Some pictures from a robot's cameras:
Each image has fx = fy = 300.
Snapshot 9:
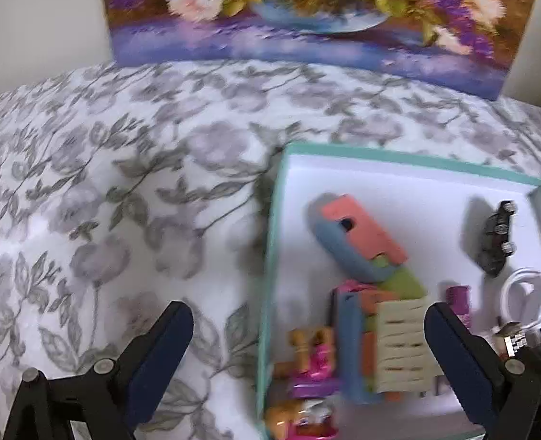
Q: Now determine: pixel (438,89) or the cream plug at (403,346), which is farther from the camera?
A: pixel (438,89)
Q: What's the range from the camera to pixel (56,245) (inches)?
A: 9 inches
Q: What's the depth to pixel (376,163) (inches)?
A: 10 inches
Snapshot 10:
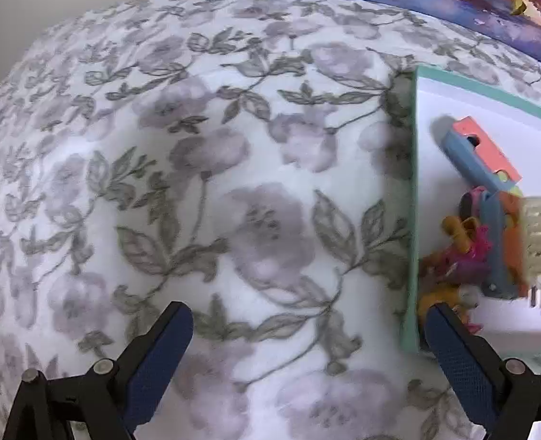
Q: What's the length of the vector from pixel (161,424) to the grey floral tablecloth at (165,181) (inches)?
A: 7 inches
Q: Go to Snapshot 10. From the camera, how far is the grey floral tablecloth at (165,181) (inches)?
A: 9 inches
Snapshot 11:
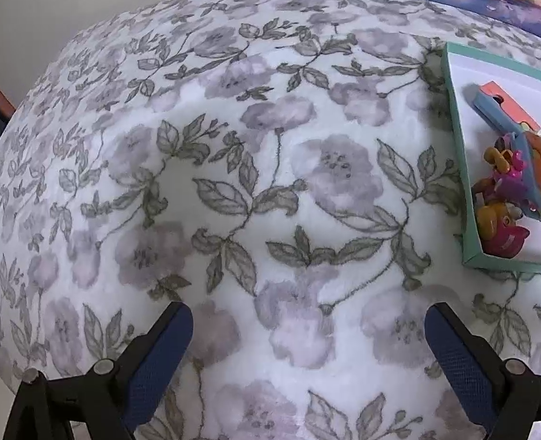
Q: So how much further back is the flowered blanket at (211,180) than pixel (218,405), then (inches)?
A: 3 inches
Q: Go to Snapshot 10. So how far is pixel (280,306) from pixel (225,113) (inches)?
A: 7 inches
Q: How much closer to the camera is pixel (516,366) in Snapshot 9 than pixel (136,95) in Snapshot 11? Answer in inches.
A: 11 inches
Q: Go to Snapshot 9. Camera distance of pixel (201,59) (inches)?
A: 14 inches
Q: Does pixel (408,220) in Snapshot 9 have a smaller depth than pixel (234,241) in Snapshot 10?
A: no
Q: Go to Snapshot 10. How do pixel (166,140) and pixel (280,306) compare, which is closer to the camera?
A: pixel (280,306)
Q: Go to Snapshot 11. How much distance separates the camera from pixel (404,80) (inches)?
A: 10 inches
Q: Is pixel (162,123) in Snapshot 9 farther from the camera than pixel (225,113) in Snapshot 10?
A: yes
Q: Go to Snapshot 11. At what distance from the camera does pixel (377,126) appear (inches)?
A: 9 inches
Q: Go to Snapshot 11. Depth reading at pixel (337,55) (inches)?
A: 11 inches
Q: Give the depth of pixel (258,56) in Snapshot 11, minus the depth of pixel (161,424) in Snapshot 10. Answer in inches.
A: 5 inches
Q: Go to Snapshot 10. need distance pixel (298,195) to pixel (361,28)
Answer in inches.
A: 9 inches
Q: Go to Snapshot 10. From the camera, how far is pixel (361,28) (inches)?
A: 11 inches
